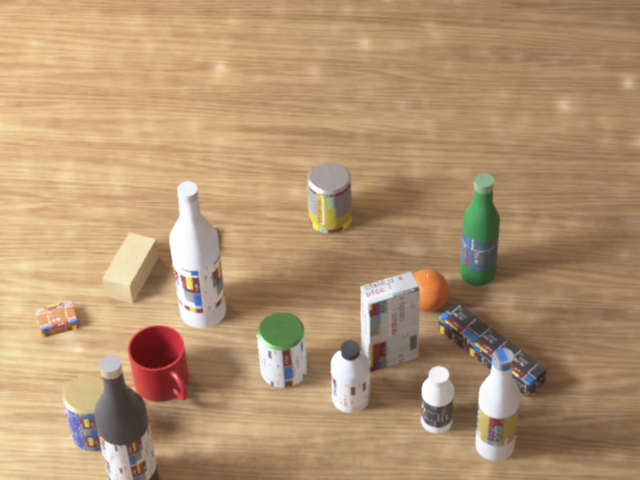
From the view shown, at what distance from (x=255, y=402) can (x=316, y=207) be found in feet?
1.227

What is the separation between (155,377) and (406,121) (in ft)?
2.442

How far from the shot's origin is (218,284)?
2713 mm

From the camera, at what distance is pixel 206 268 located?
2660 mm

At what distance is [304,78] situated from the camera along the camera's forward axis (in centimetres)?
314.6

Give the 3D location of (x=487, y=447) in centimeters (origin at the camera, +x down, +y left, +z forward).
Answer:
(31.8, -25.6, 256.7)

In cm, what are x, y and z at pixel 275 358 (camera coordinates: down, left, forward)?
(18.5, 7.0, 262.4)

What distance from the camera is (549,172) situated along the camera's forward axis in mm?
2975

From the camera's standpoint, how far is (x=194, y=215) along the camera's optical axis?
2593mm

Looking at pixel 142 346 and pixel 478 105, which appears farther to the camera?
pixel 478 105

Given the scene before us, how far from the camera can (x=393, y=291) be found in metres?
2.581

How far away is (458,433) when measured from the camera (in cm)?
262.2

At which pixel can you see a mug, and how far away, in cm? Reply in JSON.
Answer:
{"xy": [159, 364], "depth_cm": 272.0}

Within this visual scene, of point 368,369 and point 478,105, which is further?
point 478,105

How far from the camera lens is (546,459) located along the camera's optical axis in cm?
258.7

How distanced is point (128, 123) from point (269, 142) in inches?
10.49

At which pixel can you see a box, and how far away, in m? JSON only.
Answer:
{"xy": [390, 321], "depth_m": 2.619}

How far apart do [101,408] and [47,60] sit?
39.33 inches

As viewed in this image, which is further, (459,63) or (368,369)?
(459,63)
